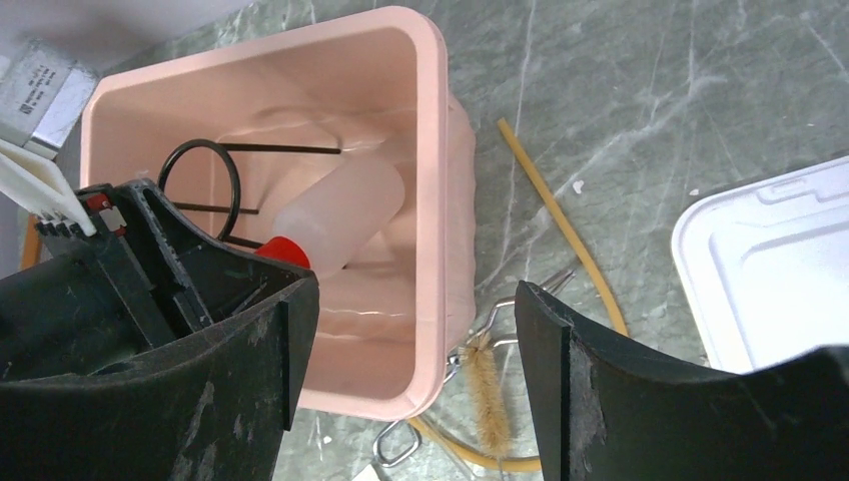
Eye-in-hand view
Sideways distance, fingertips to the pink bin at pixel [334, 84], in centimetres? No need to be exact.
Around 7 cm to the left.
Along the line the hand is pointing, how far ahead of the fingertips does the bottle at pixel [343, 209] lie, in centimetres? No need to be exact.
13 cm from the fingertips.
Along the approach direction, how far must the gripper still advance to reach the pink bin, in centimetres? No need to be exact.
Estimated 20 cm.
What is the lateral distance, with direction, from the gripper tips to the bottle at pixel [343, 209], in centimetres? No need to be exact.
6 cm to the left to line up with the bottle at pixel [343, 209].
